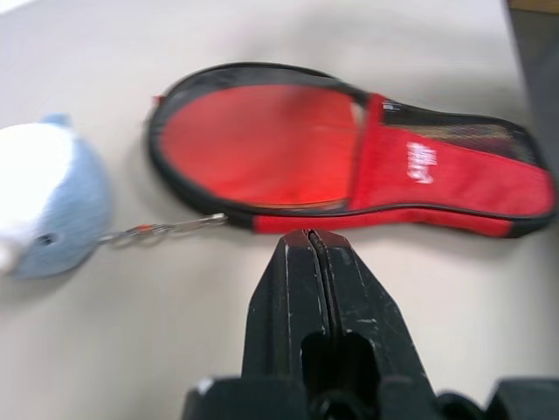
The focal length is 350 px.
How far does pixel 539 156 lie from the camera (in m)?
0.236

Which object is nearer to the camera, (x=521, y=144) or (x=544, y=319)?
(x=544, y=319)

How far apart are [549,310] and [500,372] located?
0.051 metres

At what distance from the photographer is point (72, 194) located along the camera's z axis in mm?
175

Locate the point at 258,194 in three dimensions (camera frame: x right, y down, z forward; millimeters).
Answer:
(-13, -10, 210)

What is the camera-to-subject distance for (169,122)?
0.823 ft

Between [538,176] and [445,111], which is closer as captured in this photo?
[538,176]

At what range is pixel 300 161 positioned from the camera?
0.231m

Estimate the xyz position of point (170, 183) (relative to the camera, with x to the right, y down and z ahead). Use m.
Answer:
(-0.069, -0.018, 0.220)

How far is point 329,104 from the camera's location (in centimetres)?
27.3

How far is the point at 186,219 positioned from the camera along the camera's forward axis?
219mm

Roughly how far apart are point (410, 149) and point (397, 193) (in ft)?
0.146

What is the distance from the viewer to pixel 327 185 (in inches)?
8.52

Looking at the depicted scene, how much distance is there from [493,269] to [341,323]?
18.0 centimetres

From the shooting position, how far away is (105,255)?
19.8 cm

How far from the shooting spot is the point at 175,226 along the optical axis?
0.703 feet

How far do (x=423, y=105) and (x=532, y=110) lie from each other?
96 millimetres

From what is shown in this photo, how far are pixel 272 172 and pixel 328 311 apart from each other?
0.545 feet

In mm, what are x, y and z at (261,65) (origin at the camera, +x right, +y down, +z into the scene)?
(-16, -128, 299)

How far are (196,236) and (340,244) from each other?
0.147 m
